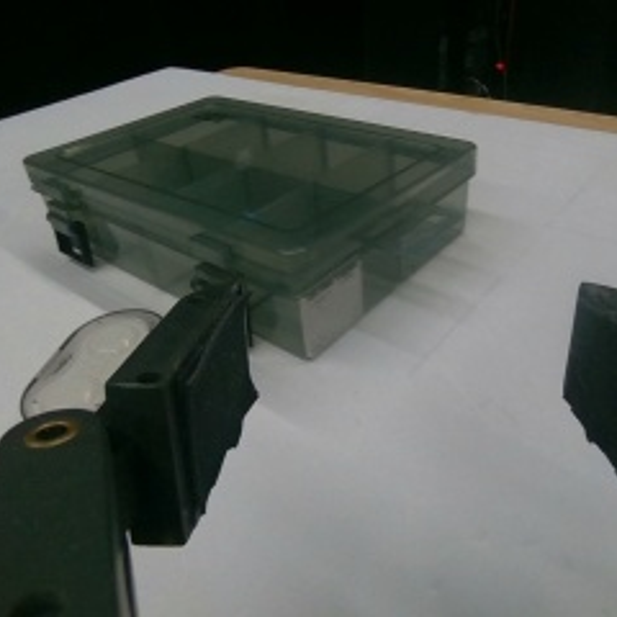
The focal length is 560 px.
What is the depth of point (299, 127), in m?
0.318
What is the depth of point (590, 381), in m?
0.095
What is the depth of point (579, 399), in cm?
9.9
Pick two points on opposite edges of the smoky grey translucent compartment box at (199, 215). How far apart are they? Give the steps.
True span: about 20.4 cm
Edge pixels: (33, 185), (430, 257)
Span in pixels = sqrt((430 - 33)^2 + (257 - 185)^2) = 403 px
